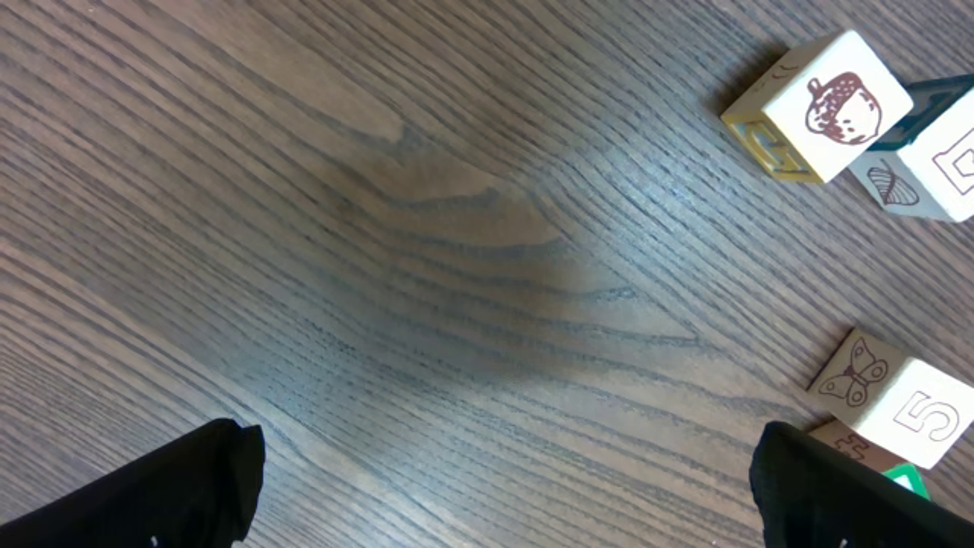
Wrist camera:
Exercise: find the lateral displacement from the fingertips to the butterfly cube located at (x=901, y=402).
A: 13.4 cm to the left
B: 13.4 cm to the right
B
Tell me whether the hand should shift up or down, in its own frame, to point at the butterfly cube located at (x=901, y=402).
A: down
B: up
A
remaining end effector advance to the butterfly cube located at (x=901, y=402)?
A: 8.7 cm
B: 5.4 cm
B
